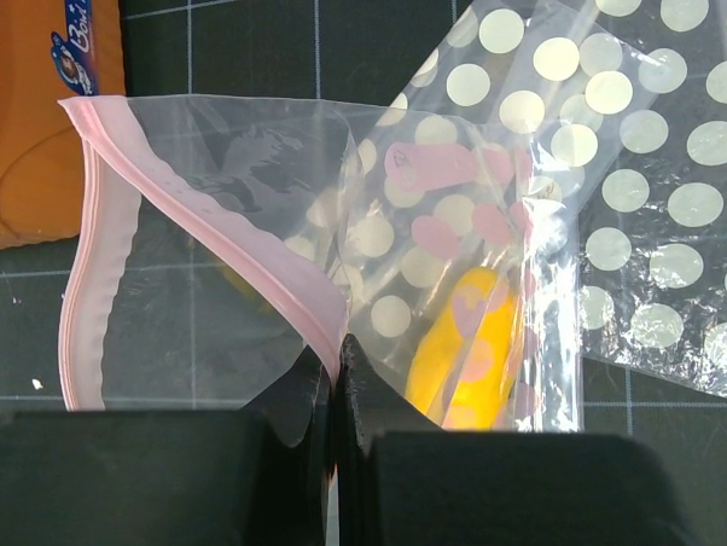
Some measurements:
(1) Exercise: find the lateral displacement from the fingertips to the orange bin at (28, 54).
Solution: Left: 6.8 in
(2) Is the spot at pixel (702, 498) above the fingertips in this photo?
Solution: No
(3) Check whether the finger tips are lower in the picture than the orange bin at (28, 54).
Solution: Yes
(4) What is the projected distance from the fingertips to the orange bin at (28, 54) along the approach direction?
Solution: 7.3 in
